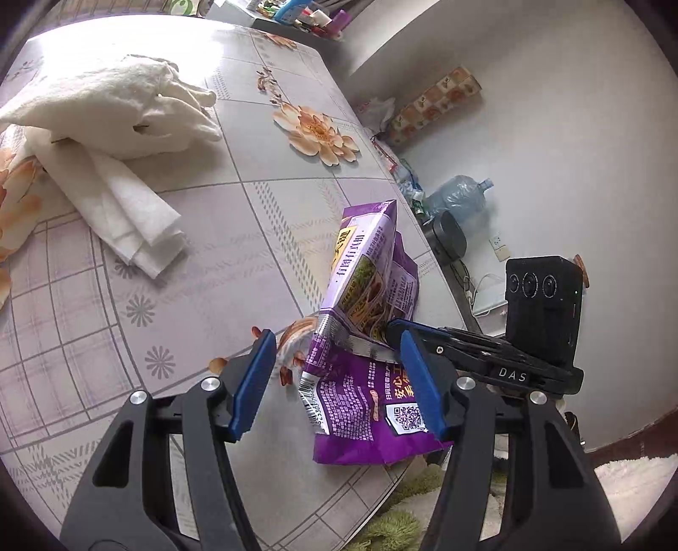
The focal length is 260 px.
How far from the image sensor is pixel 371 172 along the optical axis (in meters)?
0.288

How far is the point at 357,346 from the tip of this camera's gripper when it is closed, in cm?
3.7

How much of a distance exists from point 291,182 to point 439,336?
161 millimetres

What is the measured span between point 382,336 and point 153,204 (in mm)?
168

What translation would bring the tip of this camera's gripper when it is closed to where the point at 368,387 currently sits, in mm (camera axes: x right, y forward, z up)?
(17, 17, -38)

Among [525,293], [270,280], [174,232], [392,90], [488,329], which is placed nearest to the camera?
[174,232]

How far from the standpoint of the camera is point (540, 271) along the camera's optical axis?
170mm

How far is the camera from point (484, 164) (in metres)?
1.372

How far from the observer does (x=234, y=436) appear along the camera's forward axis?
61 millimetres

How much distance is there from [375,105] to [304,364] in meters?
1.535

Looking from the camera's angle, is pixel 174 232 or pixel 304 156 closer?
pixel 174 232

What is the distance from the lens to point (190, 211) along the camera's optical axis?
12.9 cm

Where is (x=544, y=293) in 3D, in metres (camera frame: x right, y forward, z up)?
(0.162, 0.160, -0.019)

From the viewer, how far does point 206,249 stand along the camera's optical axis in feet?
0.421

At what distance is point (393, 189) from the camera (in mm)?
305

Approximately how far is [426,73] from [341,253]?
1.716 m

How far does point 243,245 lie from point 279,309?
0.140 feet

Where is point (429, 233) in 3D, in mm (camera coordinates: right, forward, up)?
(429, 1217, 175)

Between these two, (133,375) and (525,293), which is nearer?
(133,375)

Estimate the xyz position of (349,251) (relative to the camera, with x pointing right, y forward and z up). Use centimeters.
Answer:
(0.5, 15.7, 1.1)

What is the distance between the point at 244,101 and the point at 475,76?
170.2cm

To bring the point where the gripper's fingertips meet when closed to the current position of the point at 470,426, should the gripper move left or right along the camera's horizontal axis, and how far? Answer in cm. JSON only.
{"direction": "right", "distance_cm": 3.7}

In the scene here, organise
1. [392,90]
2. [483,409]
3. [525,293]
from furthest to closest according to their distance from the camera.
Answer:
[392,90], [525,293], [483,409]

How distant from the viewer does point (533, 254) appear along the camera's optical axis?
137.2cm

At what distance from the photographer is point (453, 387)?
76 mm

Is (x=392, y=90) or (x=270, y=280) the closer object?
(x=270, y=280)

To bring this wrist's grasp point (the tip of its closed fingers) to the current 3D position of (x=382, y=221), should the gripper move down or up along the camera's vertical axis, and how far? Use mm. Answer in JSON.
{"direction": "up", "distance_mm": 66}
